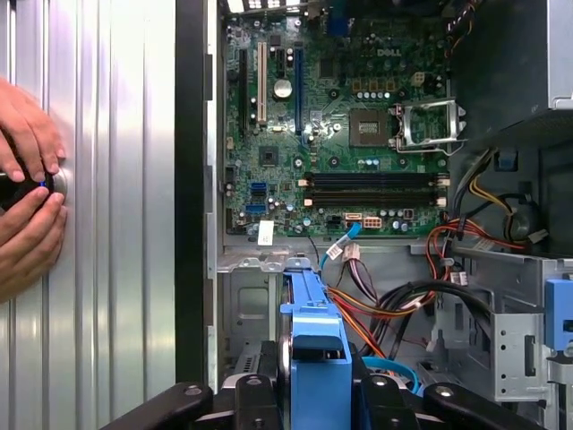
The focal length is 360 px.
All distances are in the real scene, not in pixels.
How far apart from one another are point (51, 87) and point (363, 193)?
14.96 inches

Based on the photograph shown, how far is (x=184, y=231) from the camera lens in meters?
0.23

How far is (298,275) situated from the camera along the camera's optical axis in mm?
213

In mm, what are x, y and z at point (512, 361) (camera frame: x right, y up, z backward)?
(156, -97, -241)

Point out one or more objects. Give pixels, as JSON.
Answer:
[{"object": "orange cables", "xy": [357, 329]}]

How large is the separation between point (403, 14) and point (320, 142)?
0.14 metres

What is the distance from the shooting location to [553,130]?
0.987 feet

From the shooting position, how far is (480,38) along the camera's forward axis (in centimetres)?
33.0

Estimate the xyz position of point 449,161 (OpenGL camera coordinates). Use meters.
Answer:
(0.183, 0.065, -0.395)

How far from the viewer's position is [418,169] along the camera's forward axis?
15.20 inches

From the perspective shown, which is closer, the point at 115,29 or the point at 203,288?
the point at 203,288

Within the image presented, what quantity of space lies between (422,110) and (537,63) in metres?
0.14

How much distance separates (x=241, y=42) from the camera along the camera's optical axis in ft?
1.27

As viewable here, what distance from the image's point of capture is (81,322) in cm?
40.8

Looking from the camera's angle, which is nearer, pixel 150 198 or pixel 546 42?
pixel 546 42

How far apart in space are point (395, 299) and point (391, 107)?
0.670 ft

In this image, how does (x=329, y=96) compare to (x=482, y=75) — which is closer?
(x=482, y=75)

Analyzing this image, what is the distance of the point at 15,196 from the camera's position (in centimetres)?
36.1
